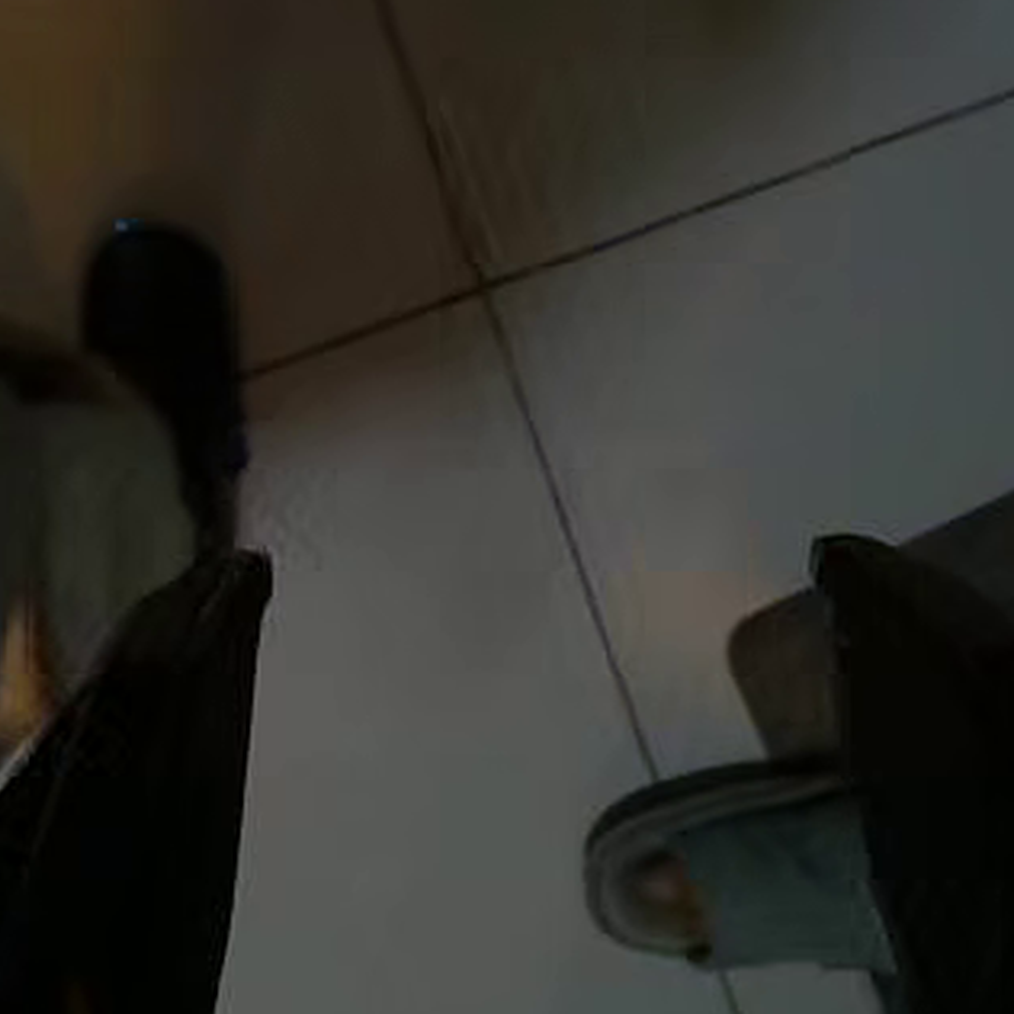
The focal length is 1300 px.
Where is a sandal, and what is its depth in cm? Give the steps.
Location: (746, 867)
Edge pixels: (738, 765), (738, 970)
Apparent size = 970 - 765 = 205 px
Real size ≈ 10.7 cm
Distance = focal length · real size / apparent size = 1300 · 10.7 / 205 = 67.9 cm
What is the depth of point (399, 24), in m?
0.60
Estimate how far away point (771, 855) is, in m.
0.67
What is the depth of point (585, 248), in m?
0.63
